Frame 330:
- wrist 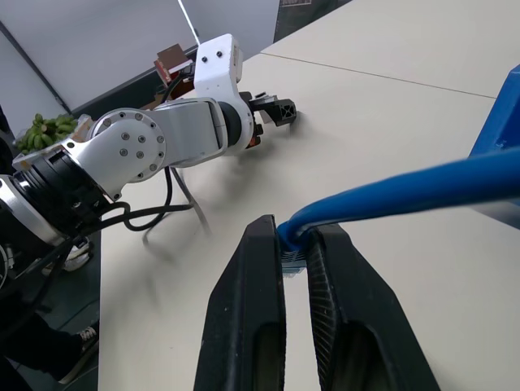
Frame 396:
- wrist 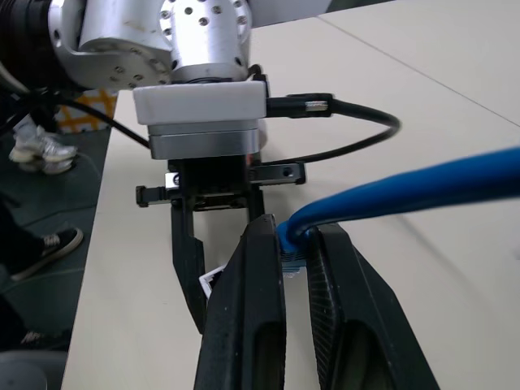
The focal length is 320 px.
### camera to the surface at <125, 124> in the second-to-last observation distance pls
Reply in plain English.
The depth of the surface at <125, 124> in the second-to-last observation is 23.8cm.

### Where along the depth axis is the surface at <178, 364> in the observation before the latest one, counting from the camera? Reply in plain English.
Along the camera's viewing axis, the surface at <178, 364> in the observation before the latest one is 20.9cm out.

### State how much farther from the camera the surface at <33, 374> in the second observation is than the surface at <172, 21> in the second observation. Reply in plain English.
The distance from the camera to the surface at <33, 374> in the second observation exceeds that to the surface at <172, 21> in the second observation by 12.4cm.

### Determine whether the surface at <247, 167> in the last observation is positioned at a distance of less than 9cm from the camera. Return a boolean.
False

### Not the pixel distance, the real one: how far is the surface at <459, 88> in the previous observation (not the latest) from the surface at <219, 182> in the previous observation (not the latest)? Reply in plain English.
The distance separating the surface at <459, 88> in the previous observation (not the latest) and the surface at <219, 182> in the previous observation (not the latest) is roughly 25.6cm.

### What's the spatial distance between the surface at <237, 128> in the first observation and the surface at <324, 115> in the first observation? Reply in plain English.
The real-world distance between the surface at <237, 128> in the first observation and the surface at <324, 115> in the first observation is approximately 11.5cm.

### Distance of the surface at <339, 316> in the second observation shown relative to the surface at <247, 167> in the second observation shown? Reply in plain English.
The surface at <247, 167> in the second observation shown and the surface at <339, 316> in the second observation shown sit about 11.2cm from each other.

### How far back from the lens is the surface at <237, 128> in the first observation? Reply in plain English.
Measured from the camera, the surface at <237, 128> in the first observation is 31.2cm away.

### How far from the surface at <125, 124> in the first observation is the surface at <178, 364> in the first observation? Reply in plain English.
The Euclidean distance from the surface at <178, 364> in the first observation to the surface at <125, 124> in the first observation measures 17.2cm.

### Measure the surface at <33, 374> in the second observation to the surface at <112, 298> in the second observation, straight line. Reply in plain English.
The surface at <33, 374> in the second observation and the surface at <112, 298> in the second observation are 16.5cm apart.

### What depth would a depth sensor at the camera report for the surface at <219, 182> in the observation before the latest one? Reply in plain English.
The camera sees the surface at <219, 182> in the observation before the latest one at a depth of 35.7cm.

